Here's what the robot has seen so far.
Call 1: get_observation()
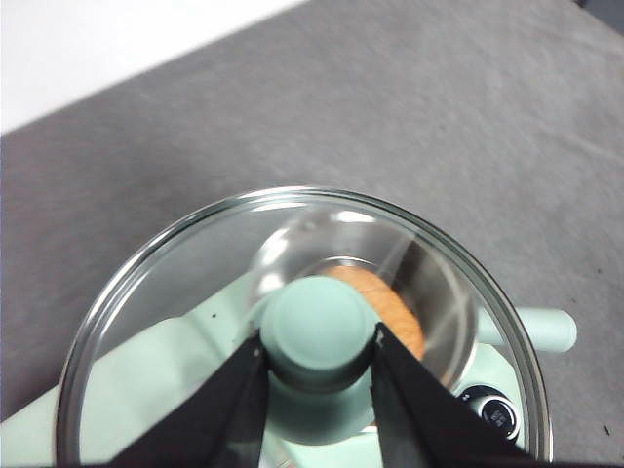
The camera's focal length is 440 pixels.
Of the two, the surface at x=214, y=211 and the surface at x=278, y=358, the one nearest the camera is the surface at x=278, y=358.
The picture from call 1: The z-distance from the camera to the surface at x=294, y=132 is 528 mm.
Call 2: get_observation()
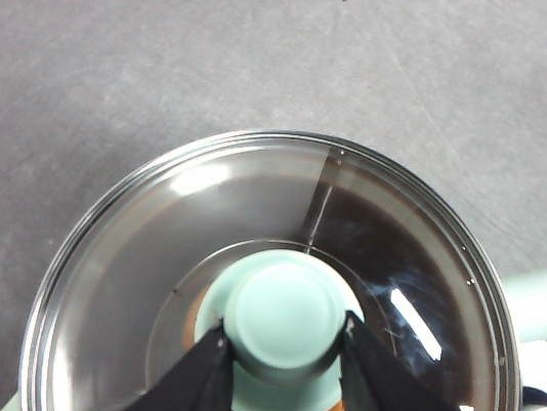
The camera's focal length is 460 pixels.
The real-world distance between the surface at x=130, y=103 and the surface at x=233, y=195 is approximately 199 mm.
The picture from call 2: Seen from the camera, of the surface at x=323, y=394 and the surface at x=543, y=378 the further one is the surface at x=543, y=378.
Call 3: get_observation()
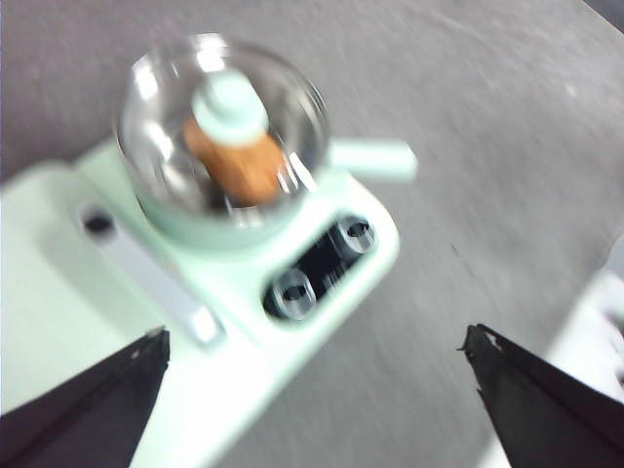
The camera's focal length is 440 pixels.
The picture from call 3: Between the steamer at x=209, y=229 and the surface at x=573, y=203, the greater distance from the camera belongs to the surface at x=573, y=203.
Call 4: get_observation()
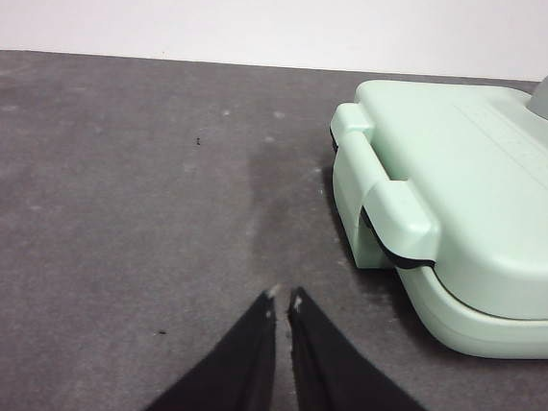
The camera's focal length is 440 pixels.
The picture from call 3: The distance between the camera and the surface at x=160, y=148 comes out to 334 mm.
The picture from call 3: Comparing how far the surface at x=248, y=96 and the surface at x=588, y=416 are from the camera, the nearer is the surface at x=588, y=416.
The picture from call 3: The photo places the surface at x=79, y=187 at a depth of 349 mm.
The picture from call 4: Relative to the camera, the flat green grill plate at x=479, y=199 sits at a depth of 235 mm.
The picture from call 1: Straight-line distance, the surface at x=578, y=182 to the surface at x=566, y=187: 22 mm.
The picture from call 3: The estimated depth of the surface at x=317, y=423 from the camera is 408 mm.
